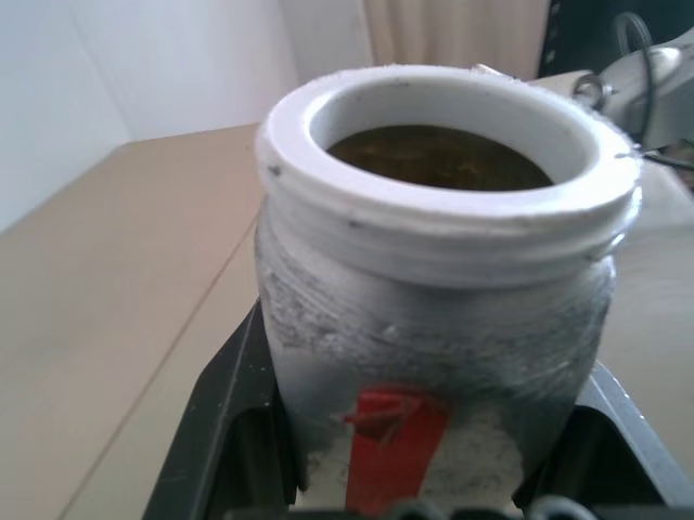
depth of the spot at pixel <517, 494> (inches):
2.6
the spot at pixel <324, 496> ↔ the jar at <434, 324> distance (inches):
1.4
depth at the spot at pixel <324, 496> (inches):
2.7
